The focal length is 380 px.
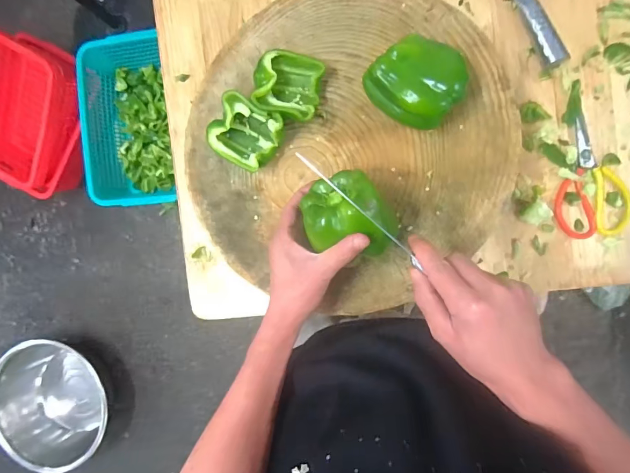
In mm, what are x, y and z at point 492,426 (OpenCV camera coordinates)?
(142, 152, 304)

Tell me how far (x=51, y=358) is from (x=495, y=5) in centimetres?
188.2

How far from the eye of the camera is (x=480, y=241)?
0.454 metres

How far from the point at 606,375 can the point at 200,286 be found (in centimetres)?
129.0

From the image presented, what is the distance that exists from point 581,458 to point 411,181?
0.315m

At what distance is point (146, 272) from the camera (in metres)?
1.551

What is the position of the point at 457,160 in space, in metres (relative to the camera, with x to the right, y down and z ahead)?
(0.175, -0.093, 0.467)

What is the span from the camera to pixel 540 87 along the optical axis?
1.889 ft

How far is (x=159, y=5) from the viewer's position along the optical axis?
670 millimetres

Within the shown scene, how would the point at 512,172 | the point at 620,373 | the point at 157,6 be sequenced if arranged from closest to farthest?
the point at 512,172 → the point at 157,6 → the point at 620,373

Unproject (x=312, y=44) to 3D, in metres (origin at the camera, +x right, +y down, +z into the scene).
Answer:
(-0.003, -0.243, 0.488)

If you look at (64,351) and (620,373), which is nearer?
(620,373)

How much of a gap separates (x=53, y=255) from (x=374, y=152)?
5.296 feet

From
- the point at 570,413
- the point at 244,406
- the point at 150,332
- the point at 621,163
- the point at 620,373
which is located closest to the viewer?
the point at 570,413

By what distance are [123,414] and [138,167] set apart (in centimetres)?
109.1

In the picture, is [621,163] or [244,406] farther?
[621,163]

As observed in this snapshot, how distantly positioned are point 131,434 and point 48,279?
71.8 centimetres

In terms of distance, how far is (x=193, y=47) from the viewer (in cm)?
66.4

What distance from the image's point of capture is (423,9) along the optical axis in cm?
45.6

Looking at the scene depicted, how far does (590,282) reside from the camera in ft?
1.901

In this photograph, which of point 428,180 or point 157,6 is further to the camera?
point 157,6

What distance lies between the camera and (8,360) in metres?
1.455

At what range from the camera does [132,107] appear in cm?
98.0
